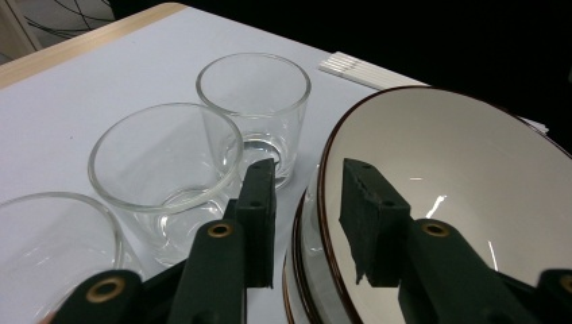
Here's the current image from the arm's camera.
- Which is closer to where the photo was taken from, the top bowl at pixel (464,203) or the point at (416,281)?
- The point at (416,281).
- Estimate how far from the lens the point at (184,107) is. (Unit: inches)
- 6.7 in.
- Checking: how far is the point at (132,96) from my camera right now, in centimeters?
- 30.7 cm.
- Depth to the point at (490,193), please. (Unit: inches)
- 6.7 in.
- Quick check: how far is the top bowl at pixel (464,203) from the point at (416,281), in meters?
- 0.138 m.
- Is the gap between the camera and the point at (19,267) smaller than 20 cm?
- Yes.
